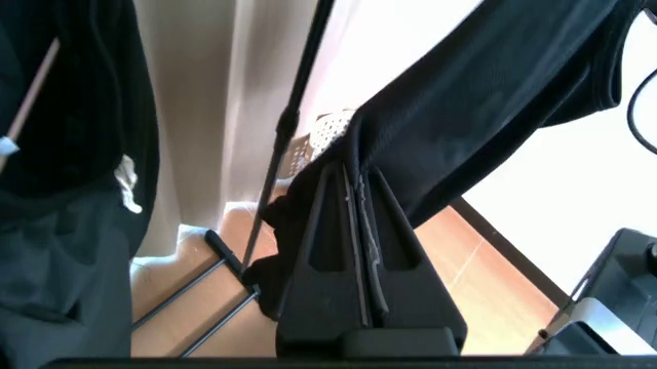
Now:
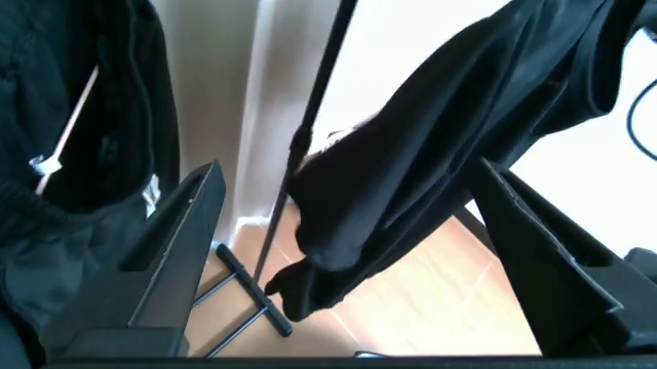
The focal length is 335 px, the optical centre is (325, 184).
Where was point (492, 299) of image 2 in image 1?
[479, 280]
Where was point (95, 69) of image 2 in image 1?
[55, 41]
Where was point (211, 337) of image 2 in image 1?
[203, 322]
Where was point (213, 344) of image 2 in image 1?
[204, 329]
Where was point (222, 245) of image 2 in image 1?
[210, 231]
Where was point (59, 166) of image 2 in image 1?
[16, 149]
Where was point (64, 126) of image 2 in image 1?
[20, 104]
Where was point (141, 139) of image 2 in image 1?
[109, 119]
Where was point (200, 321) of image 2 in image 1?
[192, 305]
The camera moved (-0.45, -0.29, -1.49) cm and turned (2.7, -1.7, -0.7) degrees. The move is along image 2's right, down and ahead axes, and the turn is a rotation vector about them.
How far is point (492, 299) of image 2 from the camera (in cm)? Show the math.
Match in image 1: (479, 280)
Lens distortion: small
With the camera's turn undone = (479, 280) rotated by (-2.7, 1.7, 0.7) degrees = (492, 301)
Disparity in y = 301 − 299 = 2 px, too small to triangulate
Depth by eye ≈ 147.1 cm
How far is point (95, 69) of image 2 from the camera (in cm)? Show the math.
Match in image 1: (55, 41)
Lens distortion: small
With the camera's turn undone = (55, 41) rotated by (-2.7, 1.7, 0.7) degrees = (77, 59)
Disparity in x = 77 − 95 = -18 px
Pixels from centre = 77 − 325 = -248 px
Depth = (focal length × move right − pixels from centre × move ahead) / disparity = (335 × (-0.45) − (-248) × (-1.49)) / (-18) = (-150.75 − 369.52) / (-18) = -520.27 / (-18) = 28.9 cm
